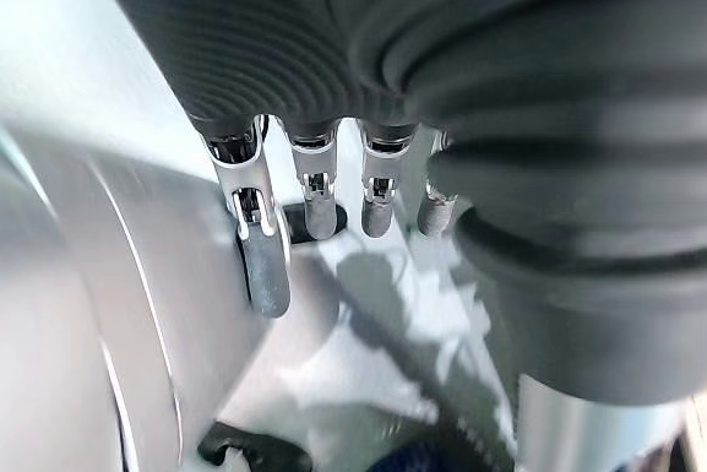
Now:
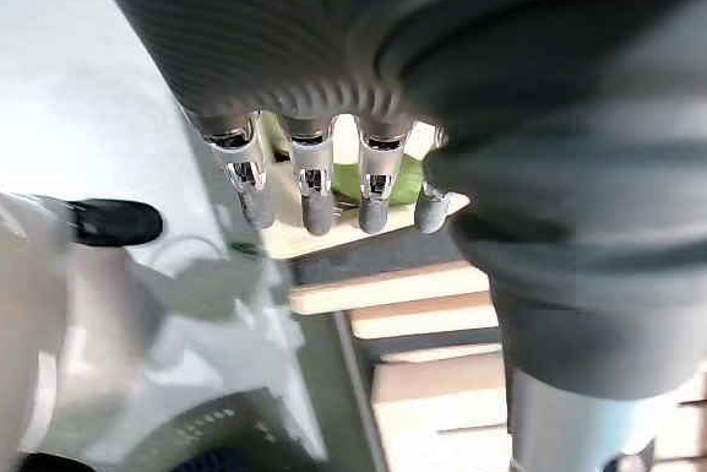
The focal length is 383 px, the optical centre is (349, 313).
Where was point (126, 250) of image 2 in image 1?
[321, 249]
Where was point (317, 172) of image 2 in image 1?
on the gripper
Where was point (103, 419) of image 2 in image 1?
[311, 403]
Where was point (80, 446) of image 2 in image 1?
[295, 426]
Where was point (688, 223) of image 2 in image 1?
on the gripper
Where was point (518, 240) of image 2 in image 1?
on the gripper
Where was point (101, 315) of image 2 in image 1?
[304, 310]
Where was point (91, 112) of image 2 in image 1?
hidden
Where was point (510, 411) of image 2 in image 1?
on the gripper
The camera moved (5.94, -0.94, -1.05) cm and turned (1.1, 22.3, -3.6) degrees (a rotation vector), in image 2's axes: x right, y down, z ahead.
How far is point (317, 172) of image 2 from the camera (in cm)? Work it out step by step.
In image 1: it moves with the camera, so can't triangulate
Depth by eye ≈ 15.4 cm
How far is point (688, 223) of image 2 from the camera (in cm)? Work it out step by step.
In image 1: it moves with the camera, so can't triangulate
Depth by eye ≈ 5.3 cm
